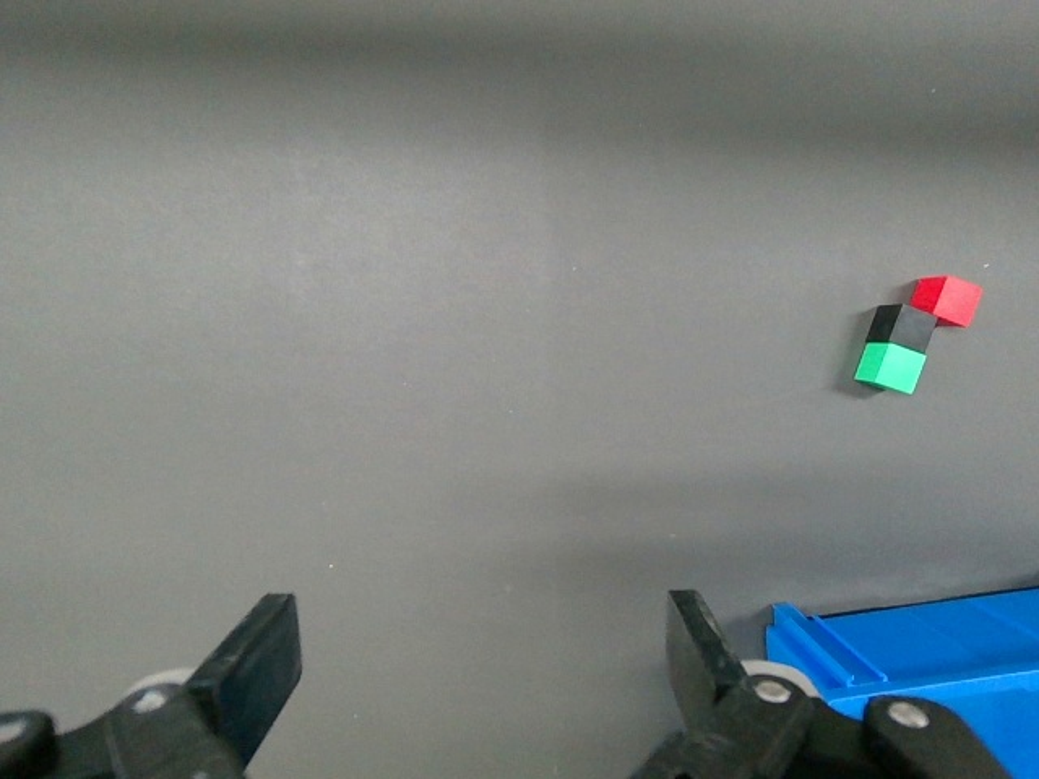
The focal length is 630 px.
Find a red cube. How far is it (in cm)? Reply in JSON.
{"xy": [950, 299], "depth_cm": 54.3}
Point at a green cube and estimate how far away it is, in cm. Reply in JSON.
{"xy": [888, 365], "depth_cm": 54.6}
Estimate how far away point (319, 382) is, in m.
0.55
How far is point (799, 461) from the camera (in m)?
0.58
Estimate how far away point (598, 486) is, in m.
0.57
